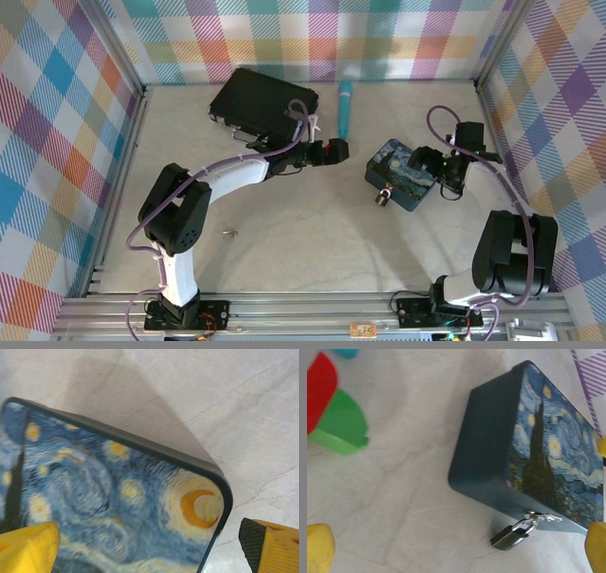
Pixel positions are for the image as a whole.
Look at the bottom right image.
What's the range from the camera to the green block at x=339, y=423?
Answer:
15.7 cm
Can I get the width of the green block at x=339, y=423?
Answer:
3.2 cm
